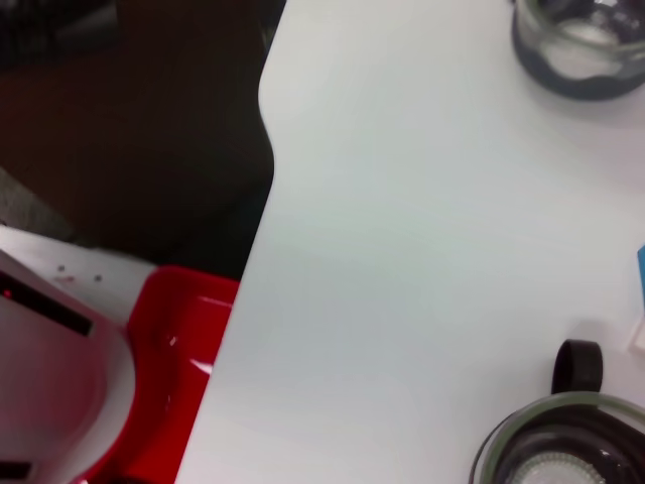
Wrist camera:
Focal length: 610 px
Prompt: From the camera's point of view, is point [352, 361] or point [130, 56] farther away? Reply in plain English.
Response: Looks like point [130, 56].

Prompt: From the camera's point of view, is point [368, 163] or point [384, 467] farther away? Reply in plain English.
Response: Looks like point [368, 163].

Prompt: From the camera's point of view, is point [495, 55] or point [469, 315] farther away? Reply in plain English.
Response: Looks like point [495, 55].

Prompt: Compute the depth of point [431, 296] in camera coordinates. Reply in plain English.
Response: Its depth is about 27.0 cm.

